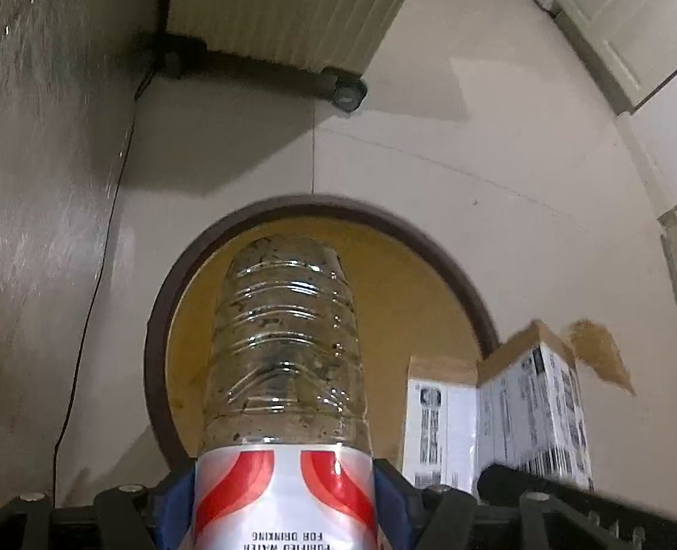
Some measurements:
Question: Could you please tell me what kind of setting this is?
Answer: Indoors, on a pale tiled floor

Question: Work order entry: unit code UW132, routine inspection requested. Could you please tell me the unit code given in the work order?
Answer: The unit code in the work order is UW132.

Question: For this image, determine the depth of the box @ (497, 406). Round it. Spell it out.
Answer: twenty-one centimetres

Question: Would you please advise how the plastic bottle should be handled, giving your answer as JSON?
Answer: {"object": "plastic bottle", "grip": "gentle but firm, around the sides", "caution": "avoid squeezing hard, as the thin plastic may buckle"}

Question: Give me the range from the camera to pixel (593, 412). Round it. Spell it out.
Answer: seventy centimetres

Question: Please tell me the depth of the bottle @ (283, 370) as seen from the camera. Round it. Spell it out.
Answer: thirteen centimetres

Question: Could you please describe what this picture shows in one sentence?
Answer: A gripper holds a clear plastic bottle with a red and white label above a round, yellowish-brown surface with a dark rim, with an opened printed carton nearby on a pale floor.

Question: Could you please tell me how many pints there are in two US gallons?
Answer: 16 US pints

